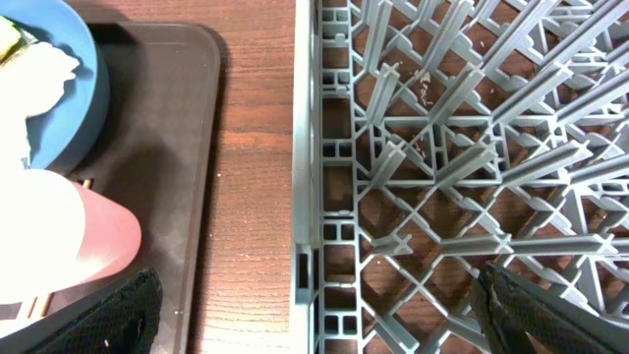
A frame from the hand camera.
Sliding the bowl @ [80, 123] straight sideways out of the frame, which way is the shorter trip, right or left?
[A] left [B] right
A
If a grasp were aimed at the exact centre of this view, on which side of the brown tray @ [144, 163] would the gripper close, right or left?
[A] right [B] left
A
